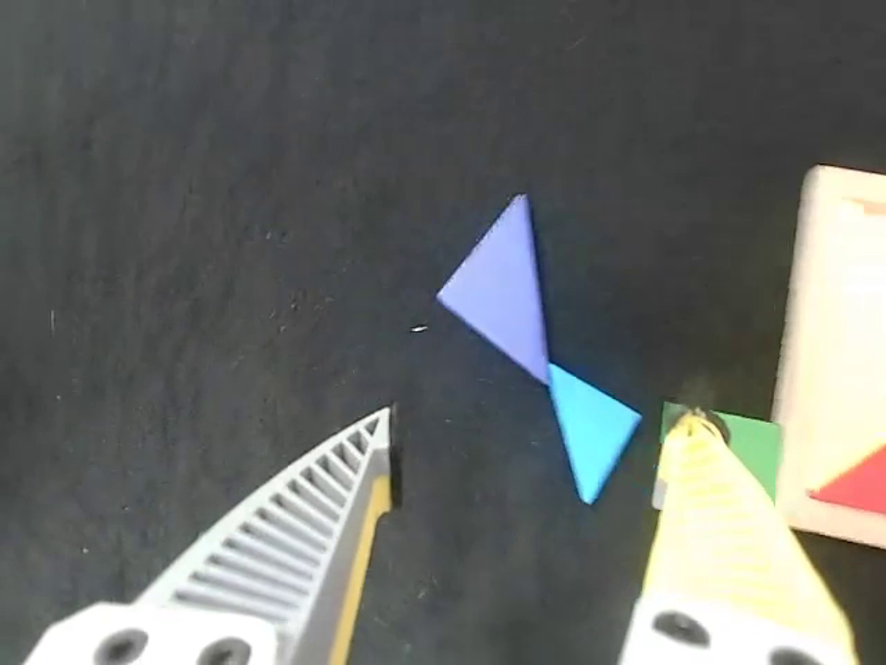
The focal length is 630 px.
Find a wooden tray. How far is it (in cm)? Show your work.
Location: (827, 277)
Edge pixels: (828, 166), (828, 535)
Apparent size = 535 - 166 = 369 px
Physical size: about 12.1 cm
Depth = focal length * physical size / apparent size = 630 * 12.1 / 369 = 20.7 cm
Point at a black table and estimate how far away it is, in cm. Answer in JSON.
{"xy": [209, 166], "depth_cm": 23.5}
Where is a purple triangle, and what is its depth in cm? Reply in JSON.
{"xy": [501, 284], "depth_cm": 21.7}
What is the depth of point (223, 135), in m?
0.236
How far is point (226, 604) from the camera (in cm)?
8.0
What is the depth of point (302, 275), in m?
0.228
